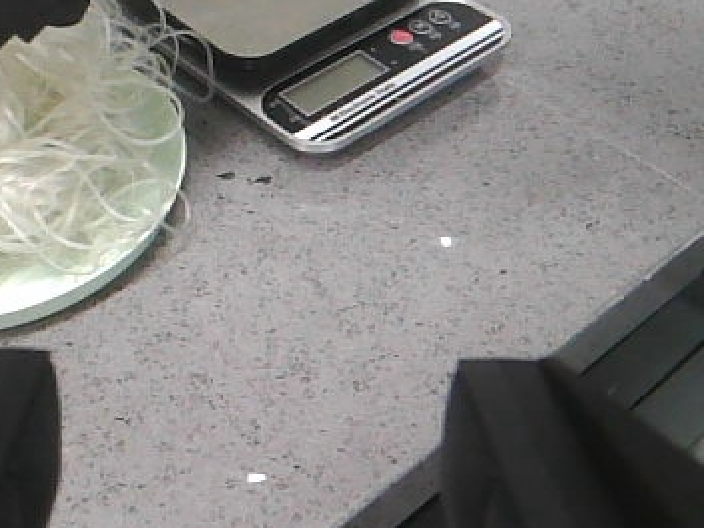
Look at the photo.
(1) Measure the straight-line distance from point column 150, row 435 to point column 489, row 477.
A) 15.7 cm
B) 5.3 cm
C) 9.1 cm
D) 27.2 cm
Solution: D) 27.2 cm
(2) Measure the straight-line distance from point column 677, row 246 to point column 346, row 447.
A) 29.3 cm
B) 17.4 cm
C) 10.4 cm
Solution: B) 17.4 cm
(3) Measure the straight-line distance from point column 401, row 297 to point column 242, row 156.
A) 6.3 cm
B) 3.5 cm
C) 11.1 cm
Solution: C) 11.1 cm
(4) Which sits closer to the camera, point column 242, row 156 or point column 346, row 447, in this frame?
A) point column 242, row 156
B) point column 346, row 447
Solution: B) point column 346, row 447
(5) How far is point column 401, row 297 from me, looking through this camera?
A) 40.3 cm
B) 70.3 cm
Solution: A) 40.3 cm
